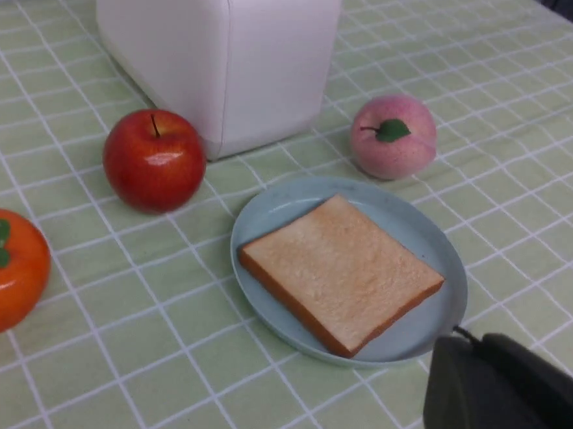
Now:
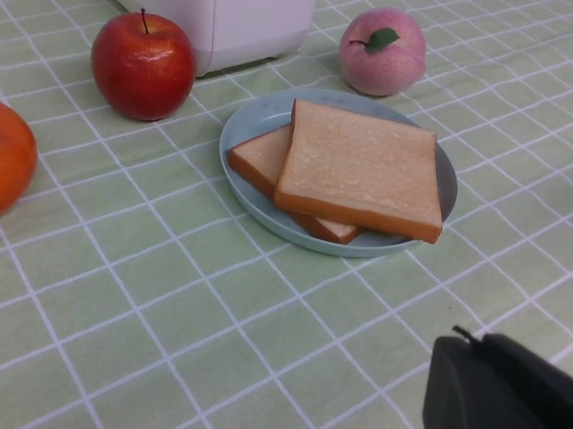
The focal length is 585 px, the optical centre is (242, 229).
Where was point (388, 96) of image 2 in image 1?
[397, 179]
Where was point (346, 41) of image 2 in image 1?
[357, 126]
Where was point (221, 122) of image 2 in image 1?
[233, 215]
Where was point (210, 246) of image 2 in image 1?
[220, 356]
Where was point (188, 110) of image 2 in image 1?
[200, 195]
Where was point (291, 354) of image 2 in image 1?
out of view
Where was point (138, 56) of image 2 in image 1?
[148, 161]
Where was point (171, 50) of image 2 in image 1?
[180, 152]
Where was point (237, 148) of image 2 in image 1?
[247, 247]
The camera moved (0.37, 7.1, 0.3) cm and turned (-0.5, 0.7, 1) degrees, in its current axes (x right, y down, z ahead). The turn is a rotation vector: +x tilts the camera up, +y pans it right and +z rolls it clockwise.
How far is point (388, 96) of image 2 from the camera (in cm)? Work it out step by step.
Same point in image 1: (397, 179)
Lens distortion: small
Corrected for the turn = (397, 179) rotated by (0.5, -0.7, -1) degrees = (389, 171)
Shift in y = 171 - 96 = 75 px
Pixels from centre = 171 - 229 = -58 px
Depth = (focal length * move down - pixels from centre * move ahead) / shift = (585 * 7.1 - (-58) * 0.3) / 75 = (4153.5 - (-17.4)) / 75 = 4170.9 / 75 = 55.6 cm
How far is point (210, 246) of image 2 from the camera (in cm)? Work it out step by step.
Same point in image 1: (220, 356)
Lens distortion: small
Corrected for the turn = (220, 356) rotated by (0.5, -0.7, -1) degrees = (215, 351)
Shift in y = 351 - 246 = 105 px
Pixels from centre = 351 - 229 = 122 px
Depth = (focal length * move down - pixels from centre * move ahead) / shift = (585 * 7.1 - 122 * 0.3) / 105 = (4153.5 - 36.6) / 105 = 4116.9 / 105 = 39.2 cm
